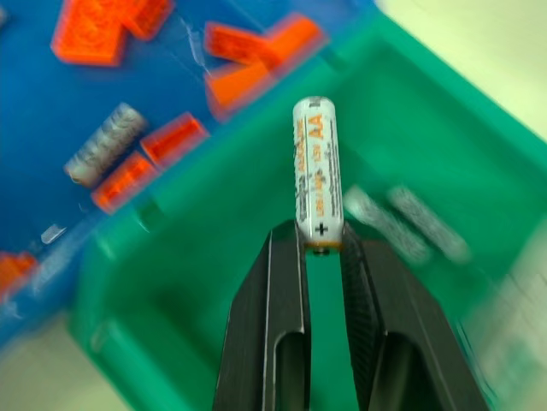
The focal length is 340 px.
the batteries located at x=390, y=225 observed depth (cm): 16.7
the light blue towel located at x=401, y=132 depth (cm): No light blue towel in this image
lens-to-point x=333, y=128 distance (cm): 10.7
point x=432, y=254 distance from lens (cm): 16.5
